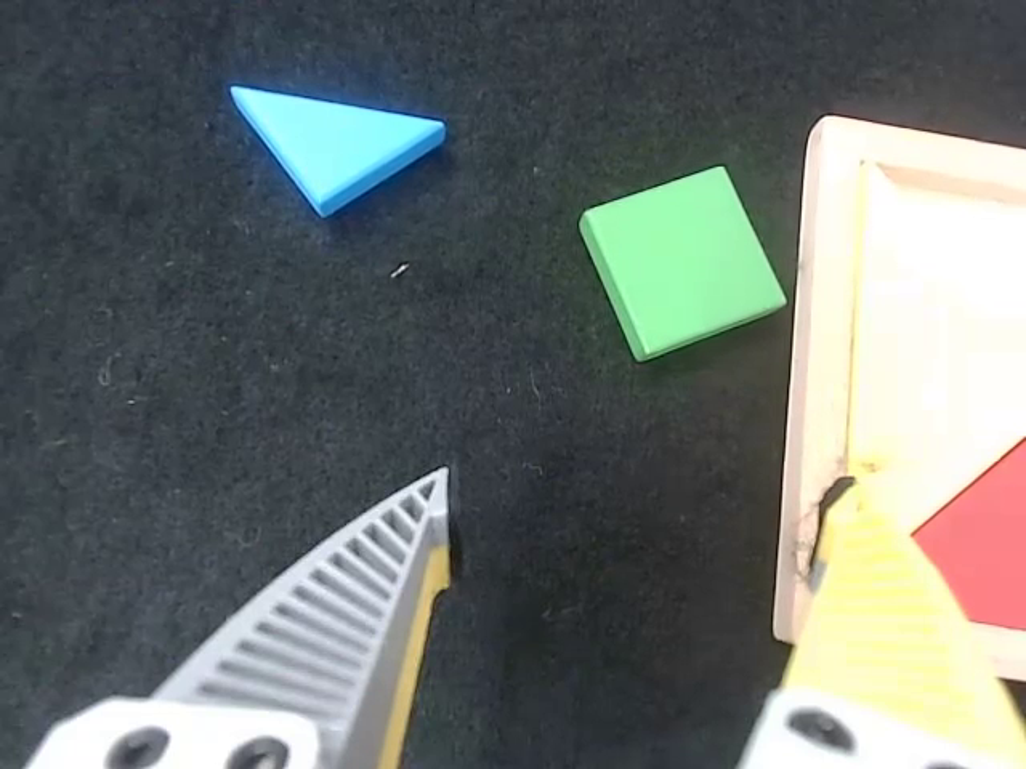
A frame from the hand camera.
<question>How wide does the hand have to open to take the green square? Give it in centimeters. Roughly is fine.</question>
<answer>About 4 centimeters, judging by the image.</answer>
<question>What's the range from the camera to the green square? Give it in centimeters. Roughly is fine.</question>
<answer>16 centimeters, roughly.</answer>
